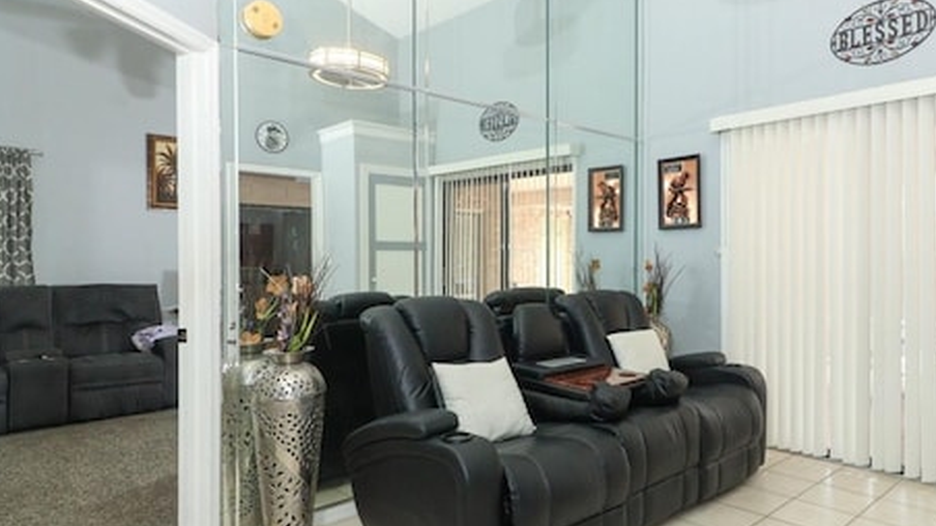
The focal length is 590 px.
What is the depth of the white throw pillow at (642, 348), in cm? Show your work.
Endpoints: (611, 350), (666, 351)
Physical size ≈ 34.1 cm
Apparent size = √((666 - 611)² + (351 - 350)²) = 55 px
Distance = focal length × physical size / apparent size = 590 × 34.1 / 55 = 365.8 cm
